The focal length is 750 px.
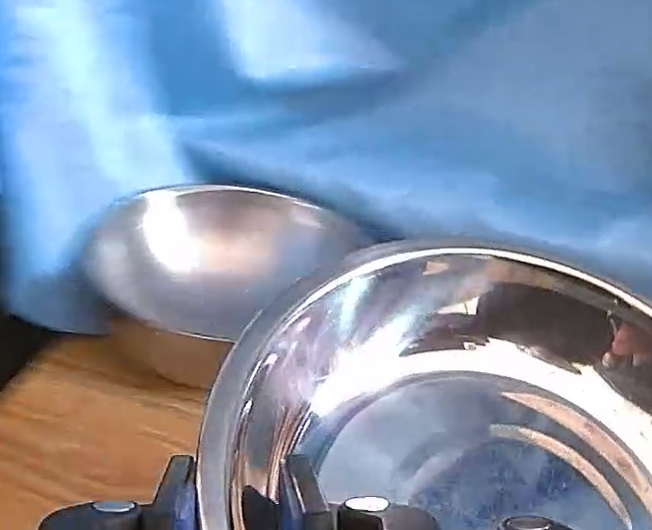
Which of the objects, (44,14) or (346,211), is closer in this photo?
(44,14)

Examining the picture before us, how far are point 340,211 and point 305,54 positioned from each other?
84 millimetres

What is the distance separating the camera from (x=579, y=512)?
182 millimetres

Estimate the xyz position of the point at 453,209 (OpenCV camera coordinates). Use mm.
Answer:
(65, -28, 377)

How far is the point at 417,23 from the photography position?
37.6 cm

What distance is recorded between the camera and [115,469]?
0.29 meters

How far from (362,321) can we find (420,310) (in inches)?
0.68

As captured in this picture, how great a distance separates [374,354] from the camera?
184 mm

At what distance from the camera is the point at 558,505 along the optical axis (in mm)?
183

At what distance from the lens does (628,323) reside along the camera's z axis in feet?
0.64

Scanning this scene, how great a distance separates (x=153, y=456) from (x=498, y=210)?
209 millimetres

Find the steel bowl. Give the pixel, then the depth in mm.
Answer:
[513, 445], 189 mm

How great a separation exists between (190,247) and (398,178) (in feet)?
0.38

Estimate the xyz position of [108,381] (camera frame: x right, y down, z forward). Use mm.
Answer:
(-102, 55, 338)

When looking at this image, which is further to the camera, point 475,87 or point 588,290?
point 475,87

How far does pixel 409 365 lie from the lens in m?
0.19

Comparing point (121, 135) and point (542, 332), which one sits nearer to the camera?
point (542, 332)

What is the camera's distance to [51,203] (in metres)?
0.31
